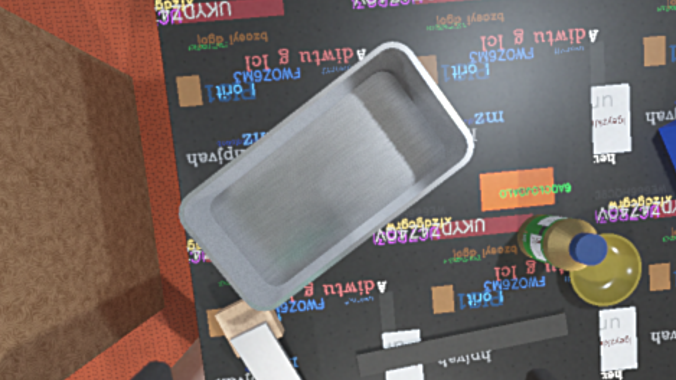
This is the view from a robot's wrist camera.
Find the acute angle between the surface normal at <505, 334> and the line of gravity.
1 degree.

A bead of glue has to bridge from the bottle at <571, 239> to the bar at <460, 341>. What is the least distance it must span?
6.8 cm.

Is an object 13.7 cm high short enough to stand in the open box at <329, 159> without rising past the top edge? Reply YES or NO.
NO.

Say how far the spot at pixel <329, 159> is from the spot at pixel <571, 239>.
25.9 cm.

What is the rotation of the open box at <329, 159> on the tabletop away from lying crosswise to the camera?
38 degrees.

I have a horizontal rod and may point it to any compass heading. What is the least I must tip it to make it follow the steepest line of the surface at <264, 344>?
12 degrees.

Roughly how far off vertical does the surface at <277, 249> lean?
90 degrees.

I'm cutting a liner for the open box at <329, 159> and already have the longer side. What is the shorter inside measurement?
12.3 cm.

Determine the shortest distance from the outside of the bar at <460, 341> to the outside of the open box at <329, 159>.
11.2 cm.

